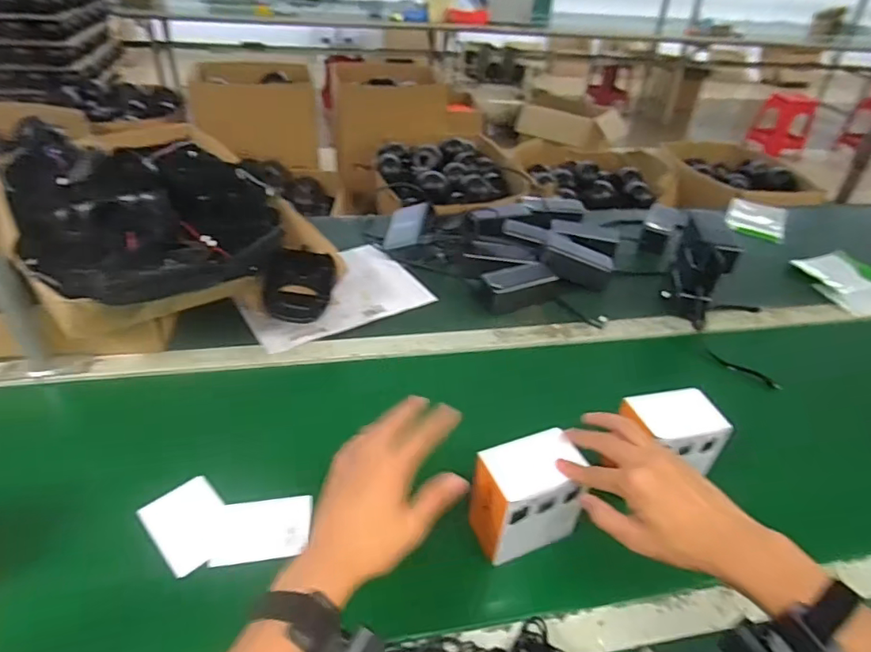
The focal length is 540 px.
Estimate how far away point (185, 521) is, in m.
0.568
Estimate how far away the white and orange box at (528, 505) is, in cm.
55.6
